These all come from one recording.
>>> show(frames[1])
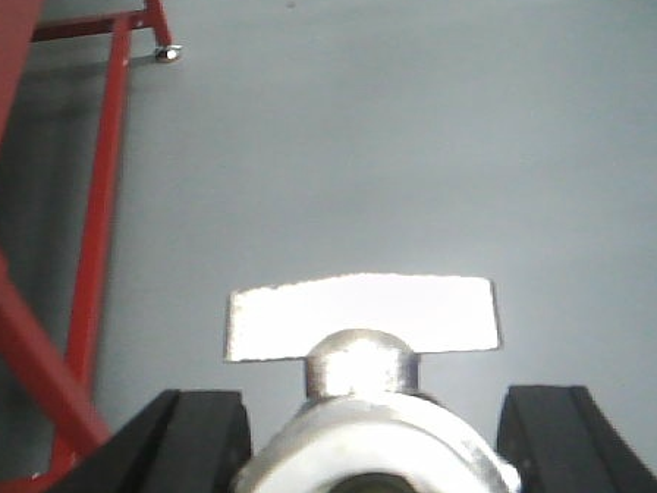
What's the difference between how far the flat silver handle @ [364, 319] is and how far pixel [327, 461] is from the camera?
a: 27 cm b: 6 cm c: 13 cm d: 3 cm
c: 13 cm
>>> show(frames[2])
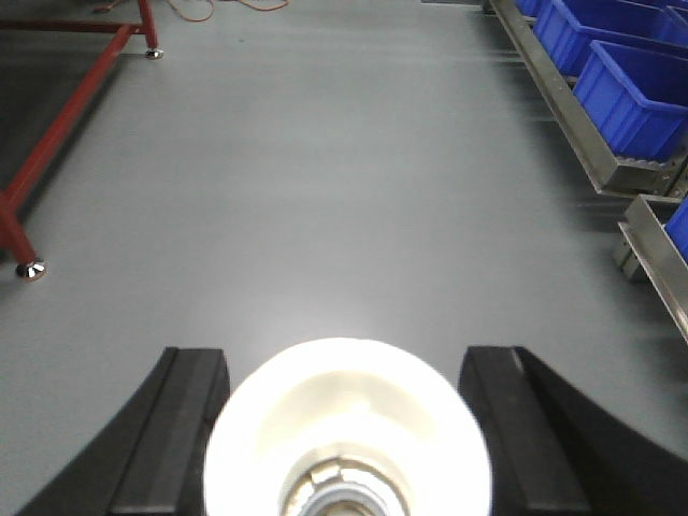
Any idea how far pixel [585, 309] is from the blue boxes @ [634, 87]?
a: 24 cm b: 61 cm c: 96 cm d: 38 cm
b: 61 cm
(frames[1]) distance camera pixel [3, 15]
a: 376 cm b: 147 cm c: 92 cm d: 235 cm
c: 92 cm
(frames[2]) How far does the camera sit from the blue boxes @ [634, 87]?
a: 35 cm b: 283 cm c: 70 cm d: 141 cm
d: 141 cm
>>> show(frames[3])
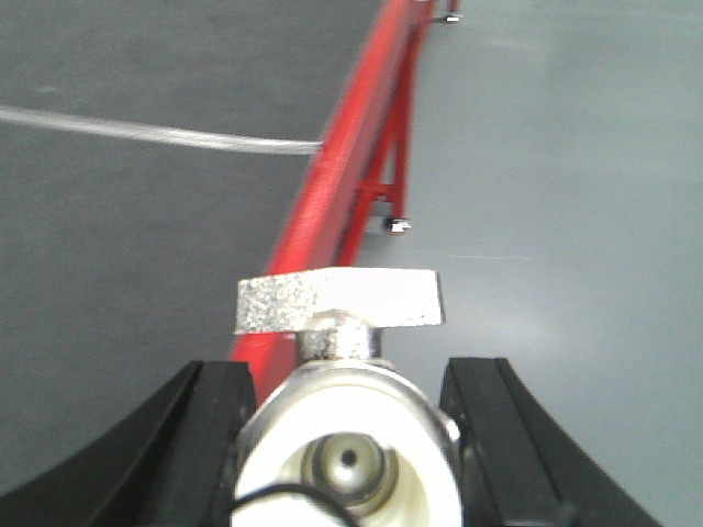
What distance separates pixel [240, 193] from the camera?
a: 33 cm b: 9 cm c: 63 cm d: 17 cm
c: 63 cm
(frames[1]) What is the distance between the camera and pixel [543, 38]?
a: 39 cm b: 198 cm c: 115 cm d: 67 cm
b: 198 cm
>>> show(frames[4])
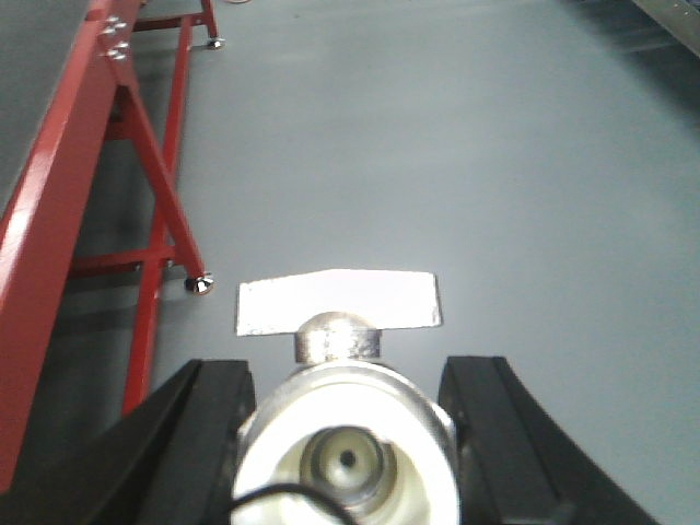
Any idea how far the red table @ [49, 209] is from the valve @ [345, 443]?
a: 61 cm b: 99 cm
a: 61 cm
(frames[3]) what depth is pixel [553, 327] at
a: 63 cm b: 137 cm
b: 137 cm
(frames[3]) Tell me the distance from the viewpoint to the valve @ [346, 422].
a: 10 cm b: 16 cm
a: 10 cm
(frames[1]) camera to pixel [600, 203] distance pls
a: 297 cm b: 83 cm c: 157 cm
c: 157 cm
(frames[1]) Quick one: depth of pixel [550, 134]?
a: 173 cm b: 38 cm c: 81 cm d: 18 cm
a: 173 cm
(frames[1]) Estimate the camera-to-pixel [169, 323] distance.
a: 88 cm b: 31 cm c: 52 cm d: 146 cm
d: 146 cm
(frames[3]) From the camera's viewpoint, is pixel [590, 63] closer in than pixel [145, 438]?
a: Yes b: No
b: No
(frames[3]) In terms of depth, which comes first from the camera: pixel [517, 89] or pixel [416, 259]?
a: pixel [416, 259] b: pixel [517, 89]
a: pixel [416, 259]
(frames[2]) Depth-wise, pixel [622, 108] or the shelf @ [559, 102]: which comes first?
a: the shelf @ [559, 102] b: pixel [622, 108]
b: pixel [622, 108]
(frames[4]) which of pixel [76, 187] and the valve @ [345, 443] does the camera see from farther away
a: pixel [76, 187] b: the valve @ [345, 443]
a: pixel [76, 187]
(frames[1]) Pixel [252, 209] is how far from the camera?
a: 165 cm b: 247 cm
a: 165 cm
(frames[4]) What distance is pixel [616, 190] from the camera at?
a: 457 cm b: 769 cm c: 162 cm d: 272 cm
c: 162 cm
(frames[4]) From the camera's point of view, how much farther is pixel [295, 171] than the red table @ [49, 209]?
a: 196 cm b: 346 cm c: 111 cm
c: 111 cm
